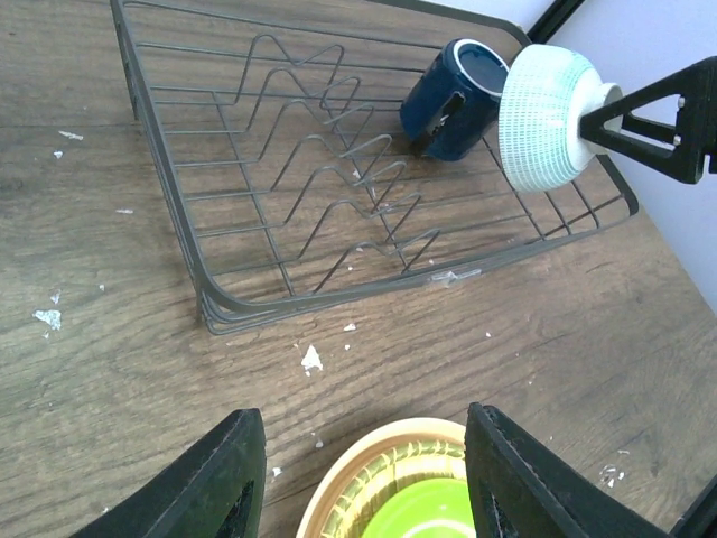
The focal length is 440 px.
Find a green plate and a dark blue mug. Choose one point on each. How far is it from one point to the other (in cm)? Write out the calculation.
Green plate: pixel (431, 509), depth ≈ 26.8 cm
Dark blue mug: pixel (449, 109), depth ≈ 40.5 cm
Difference across the image ≈ 29.9 cm
Depth difference = 40.5 - 26.8 = 13.7 cm
Total distance = √(difference across the image² + depth difference²) = √(29.9² + 13.7²) = 32.9 cm
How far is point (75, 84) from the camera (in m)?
0.333
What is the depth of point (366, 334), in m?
0.349
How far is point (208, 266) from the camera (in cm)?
31.5
